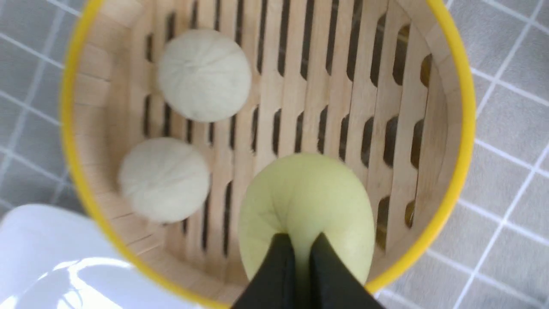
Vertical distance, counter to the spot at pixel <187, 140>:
39 millimetres
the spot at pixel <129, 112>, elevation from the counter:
48 millimetres
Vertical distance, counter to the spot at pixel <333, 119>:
40 millimetres
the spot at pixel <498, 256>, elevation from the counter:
0 millimetres
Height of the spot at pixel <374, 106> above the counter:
40 millimetres
